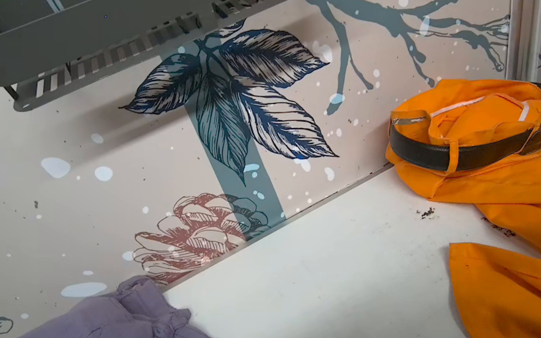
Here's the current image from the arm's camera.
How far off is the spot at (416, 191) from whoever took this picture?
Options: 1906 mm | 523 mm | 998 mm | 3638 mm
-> 523 mm
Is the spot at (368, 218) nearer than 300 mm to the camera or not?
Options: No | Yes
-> No
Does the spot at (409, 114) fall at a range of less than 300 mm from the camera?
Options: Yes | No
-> No
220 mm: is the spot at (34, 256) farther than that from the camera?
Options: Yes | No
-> Yes
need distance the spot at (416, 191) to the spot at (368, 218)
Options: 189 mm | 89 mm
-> 89 mm
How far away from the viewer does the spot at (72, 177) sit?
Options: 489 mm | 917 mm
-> 489 mm
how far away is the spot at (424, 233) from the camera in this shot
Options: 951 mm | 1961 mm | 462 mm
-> 462 mm
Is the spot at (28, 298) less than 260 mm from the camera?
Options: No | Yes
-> No
